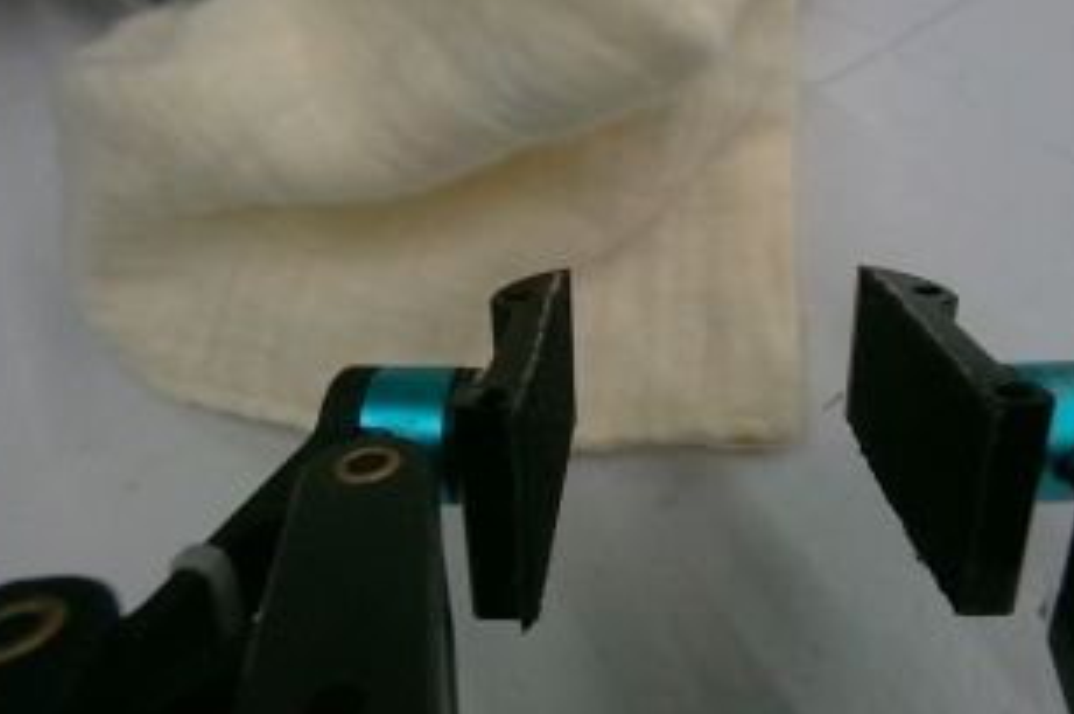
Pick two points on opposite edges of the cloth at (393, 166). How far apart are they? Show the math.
True span ≈ 13.0 cm
Endpoints: (64, 166), (788, 166)
Span in the image = 788 − 64 = 724 px
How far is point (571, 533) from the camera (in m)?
0.12
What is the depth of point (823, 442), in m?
0.12
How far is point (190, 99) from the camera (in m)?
0.11
